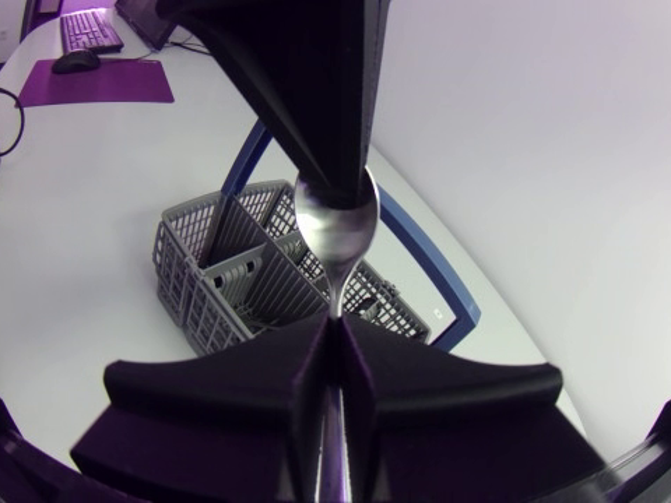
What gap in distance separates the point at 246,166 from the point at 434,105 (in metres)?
0.650

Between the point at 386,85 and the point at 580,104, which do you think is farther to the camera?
the point at 386,85

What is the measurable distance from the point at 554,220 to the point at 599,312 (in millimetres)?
239

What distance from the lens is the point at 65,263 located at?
0.249 metres

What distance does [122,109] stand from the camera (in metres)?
0.444

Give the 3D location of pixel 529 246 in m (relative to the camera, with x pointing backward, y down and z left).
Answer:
(-0.626, -0.006, -0.438)

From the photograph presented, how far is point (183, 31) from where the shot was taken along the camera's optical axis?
0.851m

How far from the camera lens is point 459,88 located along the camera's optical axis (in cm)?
66.6

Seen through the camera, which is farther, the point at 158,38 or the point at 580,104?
the point at 158,38

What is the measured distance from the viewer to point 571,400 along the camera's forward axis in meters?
0.564

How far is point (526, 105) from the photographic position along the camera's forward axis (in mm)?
561

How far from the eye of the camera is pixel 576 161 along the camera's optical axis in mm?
509

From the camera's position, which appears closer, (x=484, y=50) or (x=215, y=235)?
(x=215, y=235)

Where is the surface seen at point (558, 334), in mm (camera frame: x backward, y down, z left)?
(-592, 202, -518)

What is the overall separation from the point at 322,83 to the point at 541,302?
74.6 cm

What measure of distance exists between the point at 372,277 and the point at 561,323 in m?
0.577

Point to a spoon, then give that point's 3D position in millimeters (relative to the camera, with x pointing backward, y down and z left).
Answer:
(338, 231), at (-103, -7, -1)

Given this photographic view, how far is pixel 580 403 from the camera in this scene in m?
0.546
